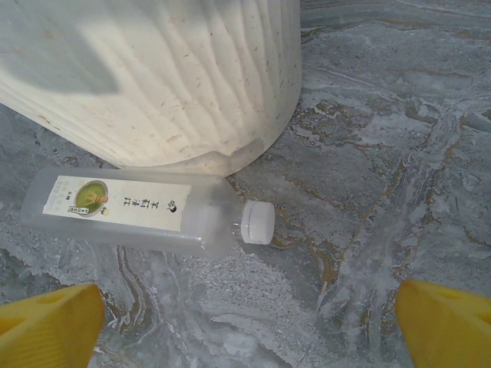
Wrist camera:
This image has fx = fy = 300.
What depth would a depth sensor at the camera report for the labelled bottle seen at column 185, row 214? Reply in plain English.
The camera is 20.0 centimetres from the labelled bottle seen at column 185, row 214.

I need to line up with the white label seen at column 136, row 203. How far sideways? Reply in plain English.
About 7.9 centimetres left, I think.

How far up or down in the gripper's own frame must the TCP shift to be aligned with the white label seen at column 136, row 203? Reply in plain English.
In the tool frame, the vertical correction needed to align with the white label seen at column 136, row 203 is 3.2 centimetres down.

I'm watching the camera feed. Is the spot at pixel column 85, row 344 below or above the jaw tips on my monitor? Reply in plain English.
In the photo, the spot at pixel column 85, row 344 is below the jaw tips.

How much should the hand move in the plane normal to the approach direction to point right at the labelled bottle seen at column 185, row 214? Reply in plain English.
The in-plane displacement from the gripper axis to the labelled bottle seen at column 185, row 214 amounts to 4.2 centimetres left and 3.2 centimetres down.

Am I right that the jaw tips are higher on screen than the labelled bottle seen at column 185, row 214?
No.

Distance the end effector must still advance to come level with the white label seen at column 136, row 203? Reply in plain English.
The white label seen at column 136, row 203: 11.8 centimetres.

